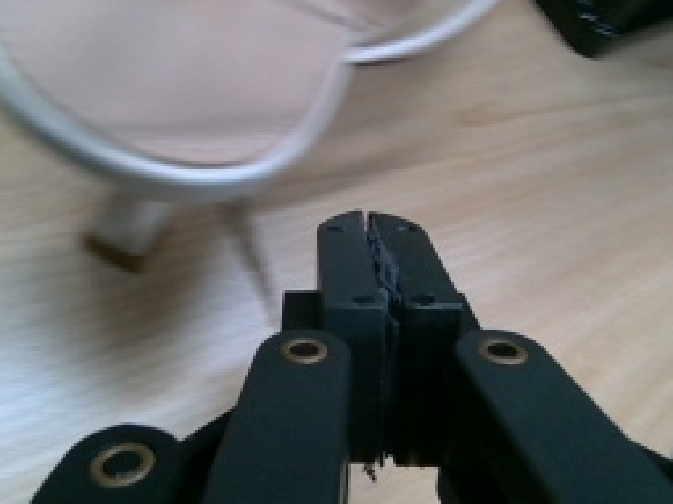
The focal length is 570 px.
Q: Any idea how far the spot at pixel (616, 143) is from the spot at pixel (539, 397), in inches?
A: About 7.3 in
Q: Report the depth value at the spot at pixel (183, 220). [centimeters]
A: About 14.2 cm
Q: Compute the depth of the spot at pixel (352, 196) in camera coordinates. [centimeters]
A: About 16.5 cm
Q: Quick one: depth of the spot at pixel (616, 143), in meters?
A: About 0.221 m
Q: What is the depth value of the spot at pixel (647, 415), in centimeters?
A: About 17.3 cm
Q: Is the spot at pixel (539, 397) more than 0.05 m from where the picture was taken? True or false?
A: True
